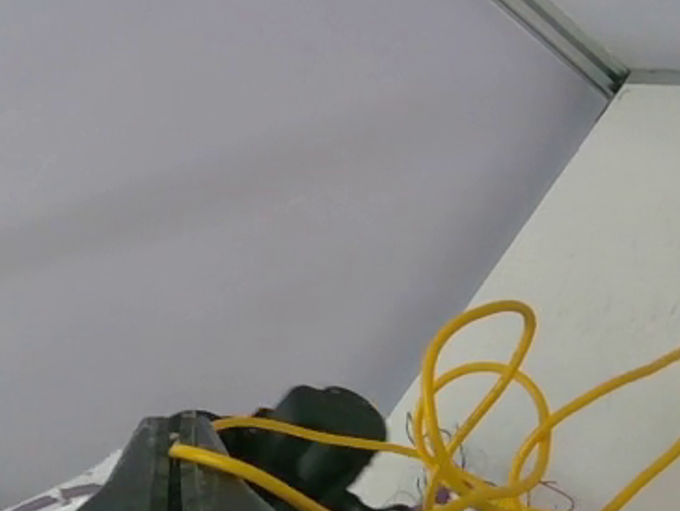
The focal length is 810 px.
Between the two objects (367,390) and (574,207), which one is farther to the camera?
(367,390)

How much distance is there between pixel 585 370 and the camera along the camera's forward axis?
0.818 m

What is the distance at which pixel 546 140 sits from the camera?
3.495 feet

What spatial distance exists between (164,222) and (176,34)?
205 mm

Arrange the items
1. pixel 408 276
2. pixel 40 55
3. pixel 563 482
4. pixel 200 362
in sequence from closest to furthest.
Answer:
pixel 563 482 < pixel 40 55 < pixel 200 362 < pixel 408 276

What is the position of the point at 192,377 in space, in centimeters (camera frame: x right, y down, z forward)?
(-18.1, 14.9, 96.5)

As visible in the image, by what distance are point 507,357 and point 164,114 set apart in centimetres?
45.7

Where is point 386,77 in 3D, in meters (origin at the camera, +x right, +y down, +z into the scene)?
(0.047, -0.202, 0.972)

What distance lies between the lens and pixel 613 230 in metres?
0.903

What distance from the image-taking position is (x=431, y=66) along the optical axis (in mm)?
989

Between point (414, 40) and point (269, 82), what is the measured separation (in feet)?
0.581

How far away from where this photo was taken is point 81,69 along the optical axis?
84.1 cm

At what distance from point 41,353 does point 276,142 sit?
1.199 ft

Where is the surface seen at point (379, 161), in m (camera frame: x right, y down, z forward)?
(0.041, -0.110, 0.991)

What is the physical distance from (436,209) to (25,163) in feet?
1.624

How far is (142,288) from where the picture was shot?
0.918 meters

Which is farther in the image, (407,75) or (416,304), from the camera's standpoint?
(416,304)

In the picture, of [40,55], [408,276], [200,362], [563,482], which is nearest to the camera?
[563,482]

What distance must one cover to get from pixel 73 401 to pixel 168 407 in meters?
0.117

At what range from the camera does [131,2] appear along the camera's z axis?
2.776ft

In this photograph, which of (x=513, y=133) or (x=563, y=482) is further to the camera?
(x=513, y=133)

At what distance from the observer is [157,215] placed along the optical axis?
90.6 cm

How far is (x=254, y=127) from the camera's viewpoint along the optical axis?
3.039ft
